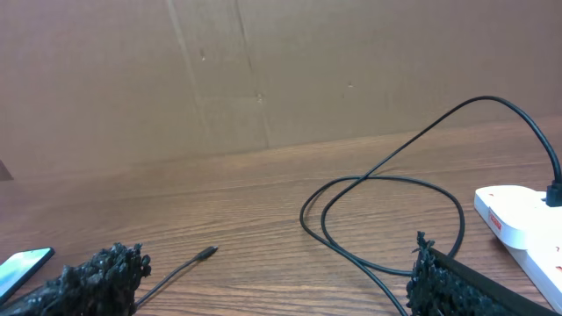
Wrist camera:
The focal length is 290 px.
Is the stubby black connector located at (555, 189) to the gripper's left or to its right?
right
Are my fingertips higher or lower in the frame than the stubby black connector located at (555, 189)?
lower
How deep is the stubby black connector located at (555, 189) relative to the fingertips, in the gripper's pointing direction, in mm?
around 161 millimeters
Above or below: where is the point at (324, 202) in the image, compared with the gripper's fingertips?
above
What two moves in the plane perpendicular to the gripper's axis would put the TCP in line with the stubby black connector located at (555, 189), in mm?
right by 262 millimeters, down by 68 millimeters
